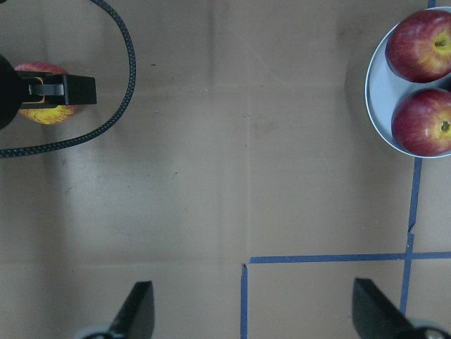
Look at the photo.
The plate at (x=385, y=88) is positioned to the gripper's right.
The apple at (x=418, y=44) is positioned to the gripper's right.
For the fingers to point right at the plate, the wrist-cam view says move up.
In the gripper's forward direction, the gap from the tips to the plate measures 27 centimeters.
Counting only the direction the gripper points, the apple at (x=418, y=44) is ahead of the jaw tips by 20 centimeters.
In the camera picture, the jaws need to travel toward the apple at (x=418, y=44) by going up.
